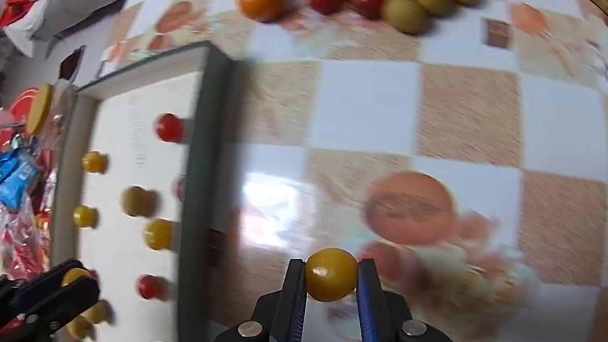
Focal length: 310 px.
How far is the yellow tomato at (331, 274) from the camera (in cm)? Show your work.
Actual span ≈ 2.1 cm
Opposite edges: (331, 247), (331, 301)
Span in pixels = 301 − 247 = 54 px
Depth = focal length × actual span ÷ span in pixels = 310 × 2.1 ÷ 54 = 12.1 cm
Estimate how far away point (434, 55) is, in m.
0.180
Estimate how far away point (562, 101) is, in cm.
15.1
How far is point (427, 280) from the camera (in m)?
0.162
